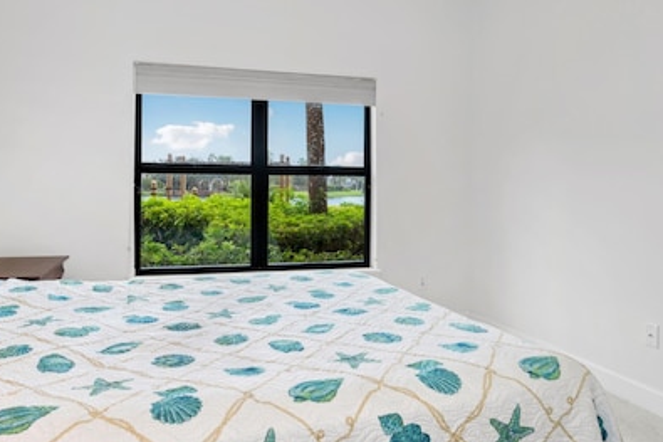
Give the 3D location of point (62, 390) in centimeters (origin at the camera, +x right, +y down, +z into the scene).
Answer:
(-56, 35, 103)

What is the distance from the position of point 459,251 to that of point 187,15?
8.63 feet

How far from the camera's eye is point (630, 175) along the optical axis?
8.98 ft

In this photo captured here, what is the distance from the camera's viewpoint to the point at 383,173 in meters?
3.71

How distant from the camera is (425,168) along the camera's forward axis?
12.6 feet

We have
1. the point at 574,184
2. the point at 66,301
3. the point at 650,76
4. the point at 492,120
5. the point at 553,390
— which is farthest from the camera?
the point at 492,120

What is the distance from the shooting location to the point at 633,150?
2.71m

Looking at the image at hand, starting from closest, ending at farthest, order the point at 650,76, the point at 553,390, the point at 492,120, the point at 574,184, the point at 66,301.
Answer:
1. the point at 553,390
2. the point at 66,301
3. the point at 650,76
4. the point at 574,184
5. the point at 492,120

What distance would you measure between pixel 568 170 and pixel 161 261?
2690 millimetres

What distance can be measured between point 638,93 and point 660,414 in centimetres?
159

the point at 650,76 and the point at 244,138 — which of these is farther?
the point at 244,138

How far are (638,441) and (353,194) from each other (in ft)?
7.25

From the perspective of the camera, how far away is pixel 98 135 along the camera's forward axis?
9.94 ft

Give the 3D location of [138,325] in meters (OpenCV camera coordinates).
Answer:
(-0.61, 0.32, 1.55)

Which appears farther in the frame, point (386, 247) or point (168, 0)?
point (386, 247)

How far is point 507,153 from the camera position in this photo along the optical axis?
3.59m

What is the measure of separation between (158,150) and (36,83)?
2.77 feet

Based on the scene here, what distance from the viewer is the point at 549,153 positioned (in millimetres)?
3247

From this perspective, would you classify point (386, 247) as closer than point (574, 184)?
No

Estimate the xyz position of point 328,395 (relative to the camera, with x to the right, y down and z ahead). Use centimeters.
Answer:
(-1, 36, 108)

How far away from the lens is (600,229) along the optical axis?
2.93 meters

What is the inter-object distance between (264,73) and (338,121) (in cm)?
70

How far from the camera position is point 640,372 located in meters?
2.74
